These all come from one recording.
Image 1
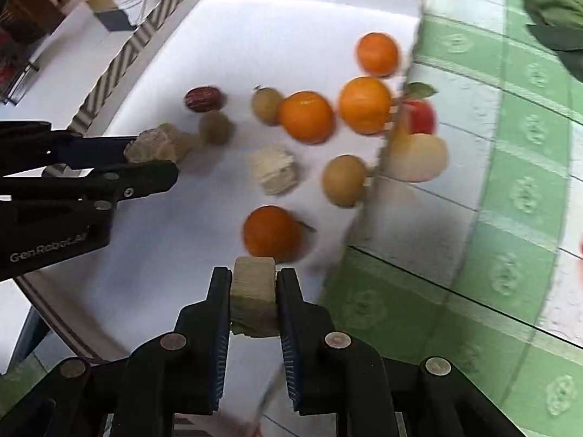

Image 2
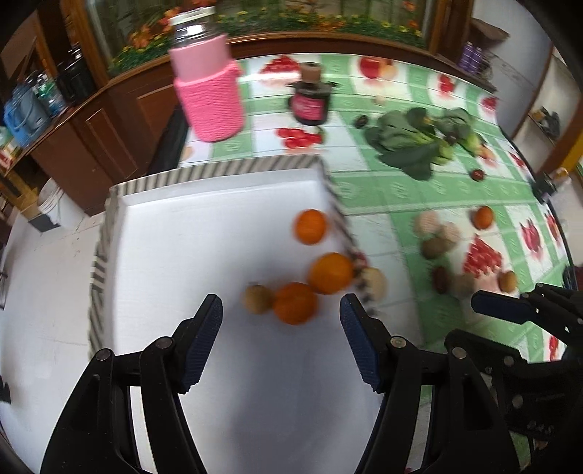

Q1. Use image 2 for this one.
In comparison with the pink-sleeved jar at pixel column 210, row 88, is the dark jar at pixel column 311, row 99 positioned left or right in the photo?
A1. Right.

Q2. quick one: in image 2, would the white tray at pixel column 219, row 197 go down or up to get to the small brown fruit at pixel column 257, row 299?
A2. Down.

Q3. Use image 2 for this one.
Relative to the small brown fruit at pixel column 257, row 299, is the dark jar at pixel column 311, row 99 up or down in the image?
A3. Up.

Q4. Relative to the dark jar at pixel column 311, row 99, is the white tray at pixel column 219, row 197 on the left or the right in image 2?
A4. Left.

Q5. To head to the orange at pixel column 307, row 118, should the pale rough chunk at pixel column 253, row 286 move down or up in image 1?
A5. Up.

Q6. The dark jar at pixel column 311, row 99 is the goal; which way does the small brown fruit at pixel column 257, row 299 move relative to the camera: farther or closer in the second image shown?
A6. Farther.

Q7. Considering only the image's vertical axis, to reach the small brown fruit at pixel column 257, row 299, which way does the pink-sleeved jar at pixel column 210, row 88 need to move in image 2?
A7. Down.

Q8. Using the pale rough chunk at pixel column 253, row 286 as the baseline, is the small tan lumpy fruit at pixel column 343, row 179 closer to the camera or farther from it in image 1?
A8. Farther.

